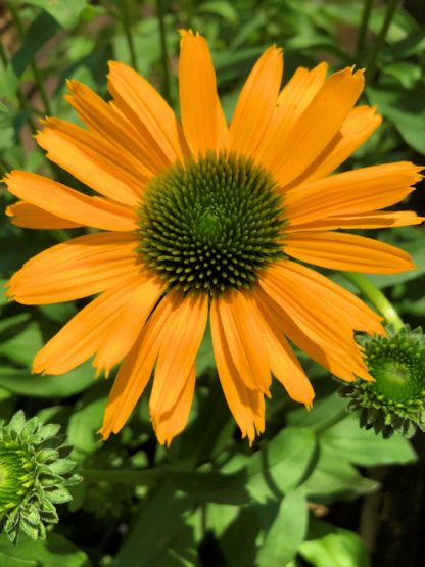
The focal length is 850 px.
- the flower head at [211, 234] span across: 3.8 inches
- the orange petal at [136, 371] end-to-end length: 1.3 inches
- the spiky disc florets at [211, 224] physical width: 1.3 inches
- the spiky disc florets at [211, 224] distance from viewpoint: 7.9 inches
